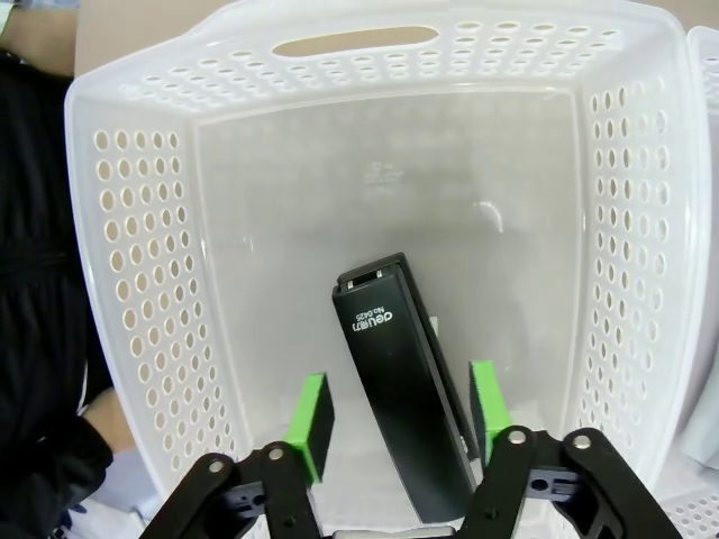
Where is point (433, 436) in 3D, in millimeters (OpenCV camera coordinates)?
(29, 65, 153)

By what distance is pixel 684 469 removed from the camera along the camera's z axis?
0.632ft

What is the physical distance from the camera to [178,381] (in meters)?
0.170

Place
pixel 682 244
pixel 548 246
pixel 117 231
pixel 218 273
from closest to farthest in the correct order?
pixel 682 244, pixel 117 231, pixel 548 246, pixel 218 273

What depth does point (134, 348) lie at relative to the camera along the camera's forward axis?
14.6 cm

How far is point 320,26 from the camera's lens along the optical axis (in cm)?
10.4

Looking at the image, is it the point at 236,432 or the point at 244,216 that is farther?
the point at 236,432

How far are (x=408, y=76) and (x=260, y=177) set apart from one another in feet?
0.268

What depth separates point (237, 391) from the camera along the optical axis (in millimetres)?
213

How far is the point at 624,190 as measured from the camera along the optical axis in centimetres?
13.7

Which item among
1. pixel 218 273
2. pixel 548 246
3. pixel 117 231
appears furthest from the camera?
pixel 218 273

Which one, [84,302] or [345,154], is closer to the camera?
[345,154]

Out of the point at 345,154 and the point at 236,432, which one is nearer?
the point at 345,154

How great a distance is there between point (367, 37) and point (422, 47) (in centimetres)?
2.0

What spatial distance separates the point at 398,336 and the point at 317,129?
9.7cm

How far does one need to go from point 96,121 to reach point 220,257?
92mm

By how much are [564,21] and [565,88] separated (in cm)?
6.5

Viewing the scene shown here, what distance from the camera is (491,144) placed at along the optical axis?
0.165 m

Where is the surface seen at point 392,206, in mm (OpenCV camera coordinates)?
(14, -31, 179)

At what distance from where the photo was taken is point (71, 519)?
1.891 metres

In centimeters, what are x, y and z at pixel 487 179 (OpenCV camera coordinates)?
(5.6, -4.2, 17.0)

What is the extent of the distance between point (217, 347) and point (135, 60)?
14.4cm

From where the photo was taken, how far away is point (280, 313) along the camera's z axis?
0.200 meters
